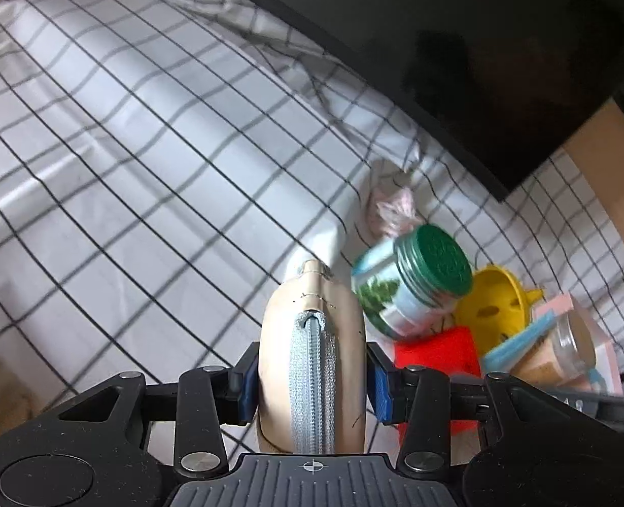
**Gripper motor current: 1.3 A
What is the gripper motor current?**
The gripper motor current is 1.3 A.

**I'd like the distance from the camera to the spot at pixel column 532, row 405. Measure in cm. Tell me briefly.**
It's about 7.6 centimetres away.

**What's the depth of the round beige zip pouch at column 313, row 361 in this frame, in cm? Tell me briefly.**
It's 10.5 centimetres away.

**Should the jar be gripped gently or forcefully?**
Gently

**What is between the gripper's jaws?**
A beige pouch with a zip

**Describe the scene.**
A black gripper is in the foreground, with a beige zipped item between its jaws, over a white cloth with dark grid lines. To the right are a jar, a yellow item, a red item and other small things. A large black screen fills the upper right corner.

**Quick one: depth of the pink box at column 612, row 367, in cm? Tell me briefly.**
Approximately 49.2 centimetres.

